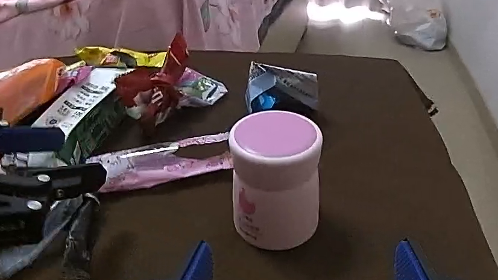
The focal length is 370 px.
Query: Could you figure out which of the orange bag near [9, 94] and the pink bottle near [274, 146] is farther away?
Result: The orange bag.
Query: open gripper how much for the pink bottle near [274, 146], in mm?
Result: 45 mm.
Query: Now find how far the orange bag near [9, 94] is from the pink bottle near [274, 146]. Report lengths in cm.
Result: 23.8 cm.
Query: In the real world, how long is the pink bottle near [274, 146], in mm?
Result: 80 mm.
